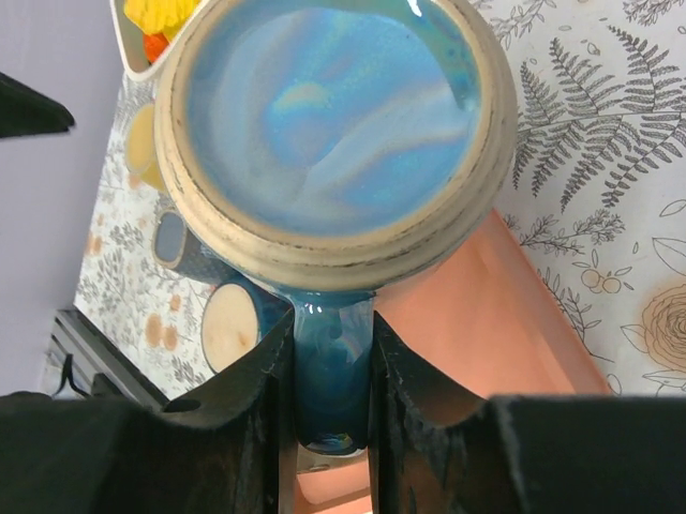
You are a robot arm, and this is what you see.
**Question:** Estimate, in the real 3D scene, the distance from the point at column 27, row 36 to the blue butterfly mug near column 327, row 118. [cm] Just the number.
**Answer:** 73.6

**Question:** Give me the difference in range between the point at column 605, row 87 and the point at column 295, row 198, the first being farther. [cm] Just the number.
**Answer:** 15.4

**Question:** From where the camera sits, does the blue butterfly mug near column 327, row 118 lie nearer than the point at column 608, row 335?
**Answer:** Yes.

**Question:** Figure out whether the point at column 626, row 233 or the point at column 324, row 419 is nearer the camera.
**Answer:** point at column 324, row 419

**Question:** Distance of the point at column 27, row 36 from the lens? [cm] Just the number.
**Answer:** 62.8

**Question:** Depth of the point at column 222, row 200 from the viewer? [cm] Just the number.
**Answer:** 9.6

